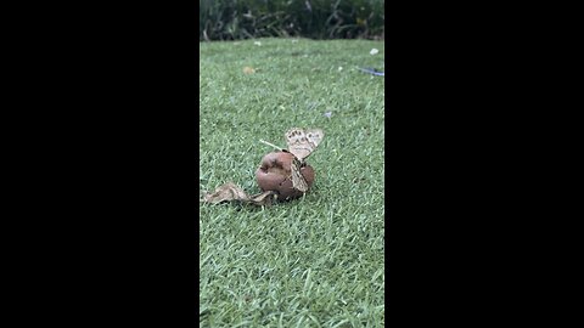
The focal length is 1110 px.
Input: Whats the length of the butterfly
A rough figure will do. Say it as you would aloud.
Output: Five centimetres
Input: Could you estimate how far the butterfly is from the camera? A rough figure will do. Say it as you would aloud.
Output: One hundred one centimetres
